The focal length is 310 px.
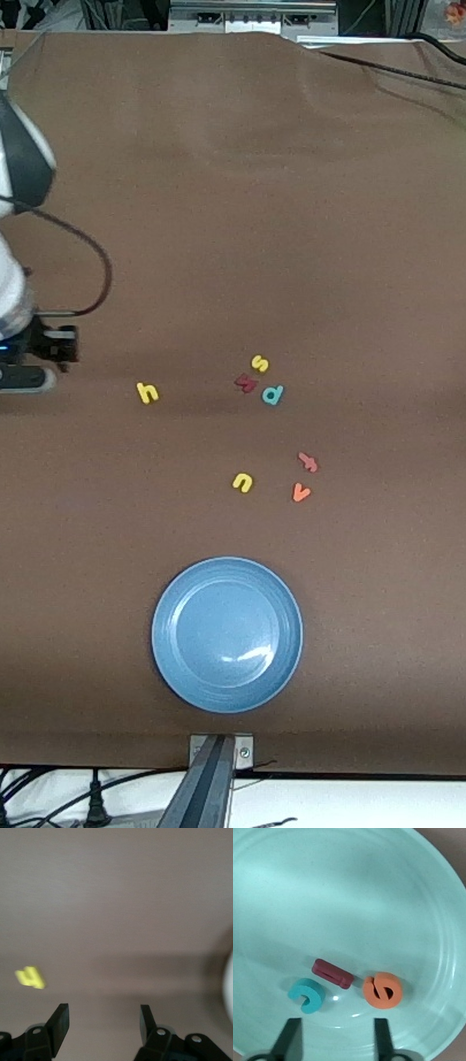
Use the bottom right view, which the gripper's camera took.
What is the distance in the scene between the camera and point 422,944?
0.193 m

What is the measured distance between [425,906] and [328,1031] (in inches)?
4.72

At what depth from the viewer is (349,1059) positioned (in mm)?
232

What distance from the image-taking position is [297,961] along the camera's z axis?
21.6 cm

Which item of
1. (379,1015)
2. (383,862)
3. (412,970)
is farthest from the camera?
(379,1015)

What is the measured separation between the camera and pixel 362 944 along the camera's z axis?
0.663 ft

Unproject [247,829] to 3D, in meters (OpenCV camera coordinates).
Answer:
(-0.058, -0.065, 0.171)

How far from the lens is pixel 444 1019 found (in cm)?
19.6

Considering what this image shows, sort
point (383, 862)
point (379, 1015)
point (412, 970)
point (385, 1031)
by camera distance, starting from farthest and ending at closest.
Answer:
point (379, 1015) → point (412, 970) → point (383, 862) → point (385, 1031)

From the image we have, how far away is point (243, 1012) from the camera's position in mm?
237

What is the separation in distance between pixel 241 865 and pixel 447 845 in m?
0.124

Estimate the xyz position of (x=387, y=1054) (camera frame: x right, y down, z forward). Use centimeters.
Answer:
(1.5, 4.4, 12.7)

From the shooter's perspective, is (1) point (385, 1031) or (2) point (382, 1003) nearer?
(1) point (385, 1031)

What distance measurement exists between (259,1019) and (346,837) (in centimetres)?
15.0

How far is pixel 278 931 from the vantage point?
0.209 meters

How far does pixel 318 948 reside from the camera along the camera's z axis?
20.9 cm

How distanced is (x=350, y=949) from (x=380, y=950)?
19mm

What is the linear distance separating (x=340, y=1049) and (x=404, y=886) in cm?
13.1

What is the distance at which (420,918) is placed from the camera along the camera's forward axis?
0.609 ft

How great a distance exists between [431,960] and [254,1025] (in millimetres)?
140

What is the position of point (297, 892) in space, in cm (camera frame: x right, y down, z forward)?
(-3.2, -3.3, 19.4)

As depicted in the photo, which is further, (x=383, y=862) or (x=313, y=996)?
(x=313, y=996)

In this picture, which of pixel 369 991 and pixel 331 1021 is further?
pixel 331 1021
